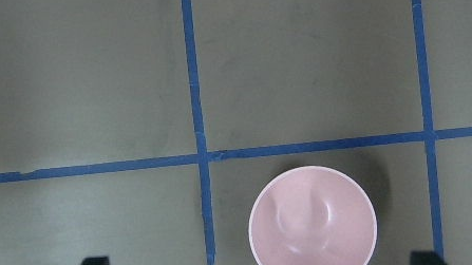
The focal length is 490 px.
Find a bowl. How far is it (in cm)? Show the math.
Pixel: (314, 227)
Endpoints: (248, 230), (376, 230)
Size in pixels = 376 - 248 = 128 px
Real size ≈ 12.0 cm
Distance from the camera = focal length · real size / size in pixels = 490 · 12.0 / 128 = 45.9 cm
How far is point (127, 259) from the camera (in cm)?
50.7
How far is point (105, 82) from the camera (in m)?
0.50
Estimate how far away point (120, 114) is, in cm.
50.4
